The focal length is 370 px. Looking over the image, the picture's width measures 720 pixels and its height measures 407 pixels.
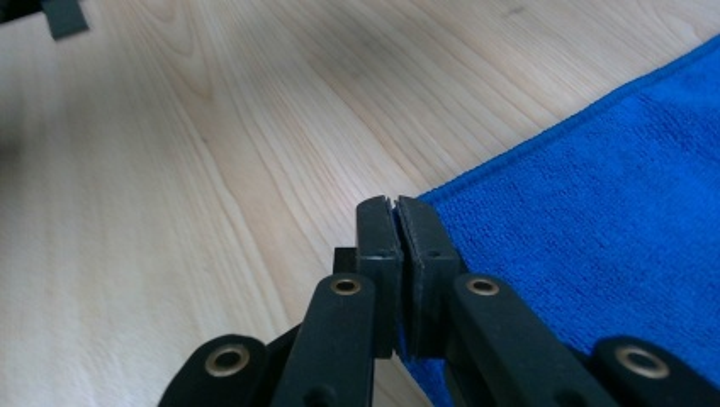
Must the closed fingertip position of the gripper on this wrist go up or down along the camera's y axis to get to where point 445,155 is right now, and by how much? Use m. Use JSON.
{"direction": "up", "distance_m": 0.027}

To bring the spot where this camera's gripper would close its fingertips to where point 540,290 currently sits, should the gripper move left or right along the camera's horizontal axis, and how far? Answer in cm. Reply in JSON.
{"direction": "right", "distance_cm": 5.4}

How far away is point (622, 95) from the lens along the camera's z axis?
0.17 m

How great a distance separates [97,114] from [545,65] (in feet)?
0.75

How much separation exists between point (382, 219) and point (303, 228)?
0.195 feet

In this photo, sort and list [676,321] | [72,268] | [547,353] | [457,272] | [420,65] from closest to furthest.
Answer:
[547,353] < [457,272] < [676,321] < [72,268] < [420,65]

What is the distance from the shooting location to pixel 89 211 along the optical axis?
0.16 metres

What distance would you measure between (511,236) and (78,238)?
0.566ft

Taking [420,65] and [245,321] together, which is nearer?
[245,321]

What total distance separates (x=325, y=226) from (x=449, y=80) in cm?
9.8

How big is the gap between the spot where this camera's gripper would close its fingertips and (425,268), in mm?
38

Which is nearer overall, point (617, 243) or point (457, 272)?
point (457, 272)

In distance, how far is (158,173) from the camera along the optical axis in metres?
0.17

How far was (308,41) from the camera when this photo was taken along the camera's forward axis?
0.21 m

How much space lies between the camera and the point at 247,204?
0.15 m

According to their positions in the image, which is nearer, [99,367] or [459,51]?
[99,367]

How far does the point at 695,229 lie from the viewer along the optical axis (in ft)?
0.44

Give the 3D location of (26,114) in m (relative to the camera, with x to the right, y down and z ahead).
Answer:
(-0.174, -0.046, 0.191)

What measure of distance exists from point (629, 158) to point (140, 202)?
0.677 ft

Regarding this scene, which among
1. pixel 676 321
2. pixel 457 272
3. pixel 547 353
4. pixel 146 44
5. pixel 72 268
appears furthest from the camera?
pixel 146 44

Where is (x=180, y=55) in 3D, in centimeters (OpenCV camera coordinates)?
(-10.1, -8.4, 20.8)

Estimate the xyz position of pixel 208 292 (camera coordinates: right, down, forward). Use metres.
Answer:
(-0.055, 0.033, 0.134)

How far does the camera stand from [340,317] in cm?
6.2

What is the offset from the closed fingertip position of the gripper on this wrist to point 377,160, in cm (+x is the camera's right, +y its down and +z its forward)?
(-0.1, -2.5, 4.8)

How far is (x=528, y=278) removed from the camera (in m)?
0.13

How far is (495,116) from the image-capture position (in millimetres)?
168

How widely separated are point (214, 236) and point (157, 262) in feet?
0.08
